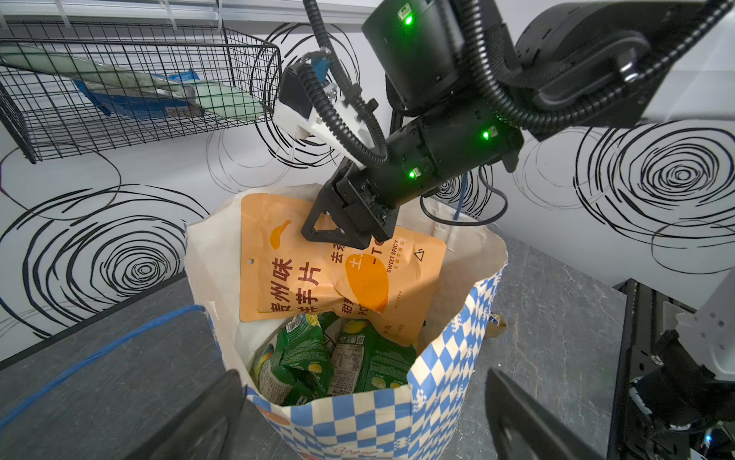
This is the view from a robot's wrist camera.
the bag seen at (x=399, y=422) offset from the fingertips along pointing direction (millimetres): 35
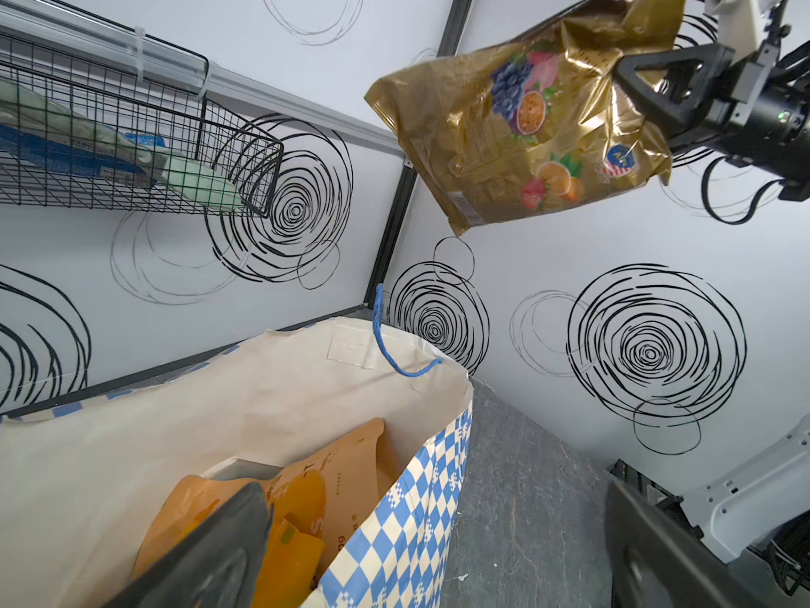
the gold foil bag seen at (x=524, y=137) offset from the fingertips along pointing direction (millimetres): 305
